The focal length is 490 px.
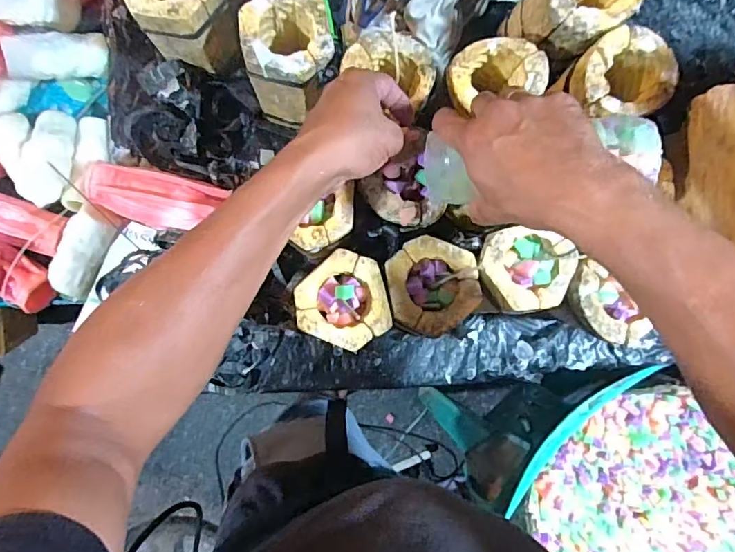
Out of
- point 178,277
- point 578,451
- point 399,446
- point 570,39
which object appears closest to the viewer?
point 178,277

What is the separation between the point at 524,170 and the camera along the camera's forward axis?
12.80 inches

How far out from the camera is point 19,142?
0.55m

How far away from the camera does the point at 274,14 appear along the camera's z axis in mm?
468

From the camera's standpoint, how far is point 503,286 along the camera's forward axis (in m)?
0.47

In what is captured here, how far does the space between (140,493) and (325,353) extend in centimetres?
92.7

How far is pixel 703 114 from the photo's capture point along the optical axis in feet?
1.57

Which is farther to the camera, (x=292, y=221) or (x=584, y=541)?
(x=584, y=541)

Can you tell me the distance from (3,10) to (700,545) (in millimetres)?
1278

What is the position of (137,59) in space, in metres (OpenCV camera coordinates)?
(-0.284, -0.266, 0.578)

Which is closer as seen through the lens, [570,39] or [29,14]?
[570,39]

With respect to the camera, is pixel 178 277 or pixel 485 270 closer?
pixel 178 277

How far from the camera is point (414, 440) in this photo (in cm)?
129.5

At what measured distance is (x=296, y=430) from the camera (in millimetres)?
550

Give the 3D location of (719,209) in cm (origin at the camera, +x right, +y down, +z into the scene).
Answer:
(33.1, -6.3, 47.5)

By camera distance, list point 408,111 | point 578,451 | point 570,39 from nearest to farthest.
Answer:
1. point 408,111
2. point 570,39
3. point 578,451

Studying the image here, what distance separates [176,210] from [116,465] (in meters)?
0.33

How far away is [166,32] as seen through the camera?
1.533 ft

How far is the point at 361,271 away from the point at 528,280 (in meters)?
0.16

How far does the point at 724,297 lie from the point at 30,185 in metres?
0.69

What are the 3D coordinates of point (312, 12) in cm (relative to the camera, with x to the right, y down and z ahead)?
(-5.3, -25.1, 45.4)

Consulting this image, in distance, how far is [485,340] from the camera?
2.024 feet

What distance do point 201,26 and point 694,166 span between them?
0.51m
